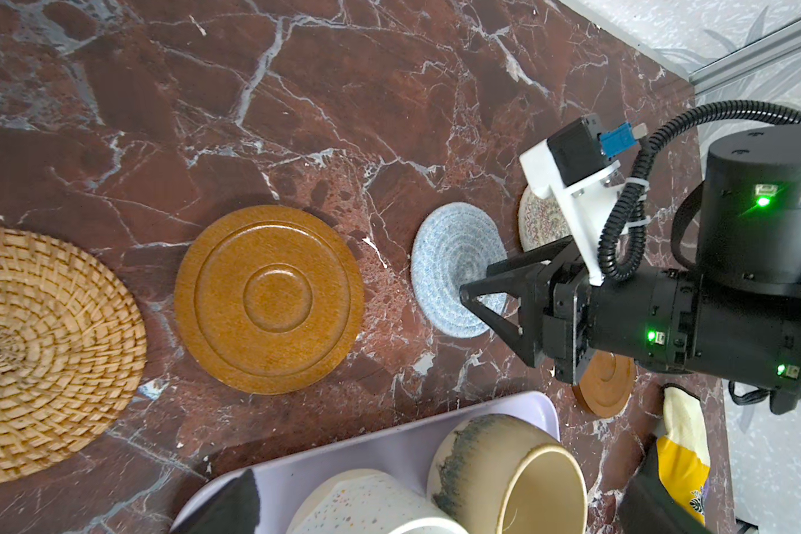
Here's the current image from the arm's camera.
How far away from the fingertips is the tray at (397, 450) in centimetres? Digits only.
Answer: 19.8
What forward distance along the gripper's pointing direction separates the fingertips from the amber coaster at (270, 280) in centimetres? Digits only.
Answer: 15.2
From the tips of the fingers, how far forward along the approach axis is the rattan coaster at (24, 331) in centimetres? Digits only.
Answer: 8.9
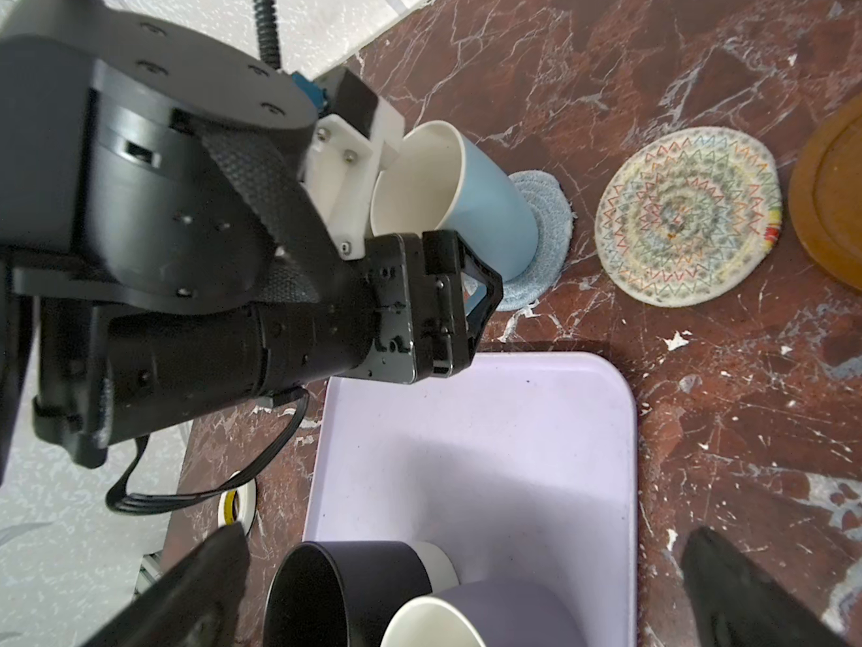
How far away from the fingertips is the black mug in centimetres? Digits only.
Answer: 18.9
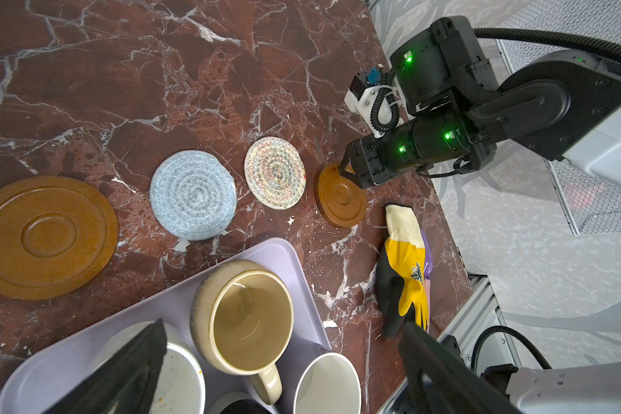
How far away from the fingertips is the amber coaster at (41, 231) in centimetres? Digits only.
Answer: 27.0
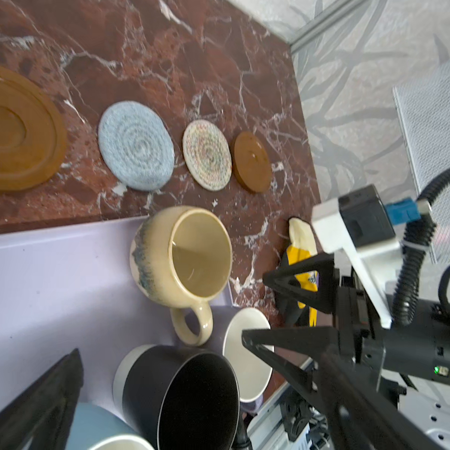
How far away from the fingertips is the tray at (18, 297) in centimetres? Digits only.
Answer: 20.0
